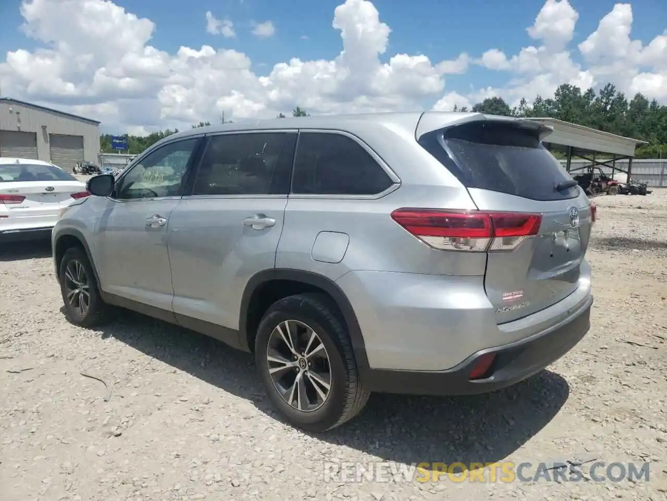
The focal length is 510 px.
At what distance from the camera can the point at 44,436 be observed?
314 centimetres

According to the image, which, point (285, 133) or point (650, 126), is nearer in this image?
point (285, 133)

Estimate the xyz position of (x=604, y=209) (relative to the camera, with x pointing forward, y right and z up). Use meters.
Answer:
(19.91, 10.54, 1.59)

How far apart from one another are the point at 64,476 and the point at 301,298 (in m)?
1.60

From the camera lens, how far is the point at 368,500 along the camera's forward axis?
8.38 ft

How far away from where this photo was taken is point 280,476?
2750 mm

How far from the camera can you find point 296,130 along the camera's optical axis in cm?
333

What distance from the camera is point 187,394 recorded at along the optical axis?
3.67m

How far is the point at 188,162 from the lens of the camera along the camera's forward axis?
3.95 metres

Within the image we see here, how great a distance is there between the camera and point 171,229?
3.79 meters

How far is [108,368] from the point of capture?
162 inches

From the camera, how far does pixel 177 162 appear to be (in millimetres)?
4066

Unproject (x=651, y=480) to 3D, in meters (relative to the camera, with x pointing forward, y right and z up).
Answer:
(2.69, 1.67, -1.21)

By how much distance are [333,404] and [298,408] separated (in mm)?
324

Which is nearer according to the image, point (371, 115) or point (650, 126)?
point (371, 115)

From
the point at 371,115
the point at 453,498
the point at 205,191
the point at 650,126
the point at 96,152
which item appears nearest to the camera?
the point at 453,498

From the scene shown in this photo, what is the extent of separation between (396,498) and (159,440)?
1471mm

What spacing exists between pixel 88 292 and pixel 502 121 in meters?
3.97

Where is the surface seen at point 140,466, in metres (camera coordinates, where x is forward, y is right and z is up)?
(2.84, -1.07, -1.20)

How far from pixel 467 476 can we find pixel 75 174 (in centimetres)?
4913

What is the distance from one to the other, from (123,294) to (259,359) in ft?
5.59

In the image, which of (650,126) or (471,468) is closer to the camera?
(471,468)

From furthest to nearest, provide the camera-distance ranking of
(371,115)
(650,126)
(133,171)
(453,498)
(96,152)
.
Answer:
(650,126) → (96,152) → (133,171) → (371,115) → (453,498)
